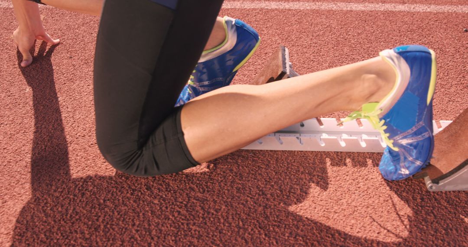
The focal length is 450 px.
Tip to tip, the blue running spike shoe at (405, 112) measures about 23.3 cm.
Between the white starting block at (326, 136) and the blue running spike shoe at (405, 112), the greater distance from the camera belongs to the white starting block.
